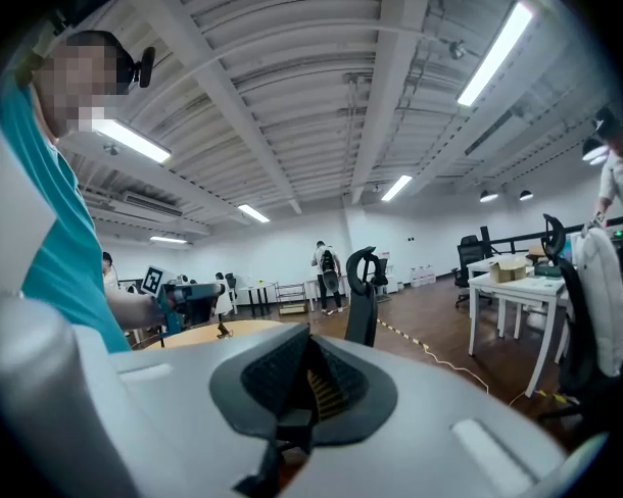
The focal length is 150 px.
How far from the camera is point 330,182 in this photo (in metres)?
3.56

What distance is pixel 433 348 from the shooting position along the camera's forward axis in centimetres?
130.6

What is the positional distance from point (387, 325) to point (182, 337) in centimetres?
248.3

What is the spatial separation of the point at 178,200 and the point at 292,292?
3589 mm

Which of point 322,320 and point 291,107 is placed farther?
point 322,320

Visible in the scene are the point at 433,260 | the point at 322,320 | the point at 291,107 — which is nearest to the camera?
the point at 291,107

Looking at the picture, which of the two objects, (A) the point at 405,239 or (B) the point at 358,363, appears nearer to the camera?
(B) the point at 358,363

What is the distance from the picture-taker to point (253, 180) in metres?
2.88

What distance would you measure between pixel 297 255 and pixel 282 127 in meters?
3.01

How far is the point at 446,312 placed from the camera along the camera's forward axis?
197.5 centimetres

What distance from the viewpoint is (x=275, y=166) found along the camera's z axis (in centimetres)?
247.3

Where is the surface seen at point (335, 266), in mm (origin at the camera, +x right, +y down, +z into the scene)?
(494, 369, 3193)

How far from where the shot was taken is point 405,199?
13.275 feet

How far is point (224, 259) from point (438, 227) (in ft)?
20.91

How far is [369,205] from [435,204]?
2.13m

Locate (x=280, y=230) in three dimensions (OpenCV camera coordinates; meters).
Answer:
(-0.871, -0.527, 4.283)

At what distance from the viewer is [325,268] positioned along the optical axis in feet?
10.50

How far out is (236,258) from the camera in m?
4.21

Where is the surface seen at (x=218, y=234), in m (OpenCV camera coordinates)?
(-2.823, -0.426, 4.295)

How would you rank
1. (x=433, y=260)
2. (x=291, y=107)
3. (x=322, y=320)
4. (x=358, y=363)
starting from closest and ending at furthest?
(x=358, y=363) → (x=291, y=107) → (x=322, y=320) → (x=433, y=260)

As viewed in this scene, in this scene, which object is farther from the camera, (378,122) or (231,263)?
(231,263)

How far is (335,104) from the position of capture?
1629 millimetres

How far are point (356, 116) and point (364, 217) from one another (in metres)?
2.66
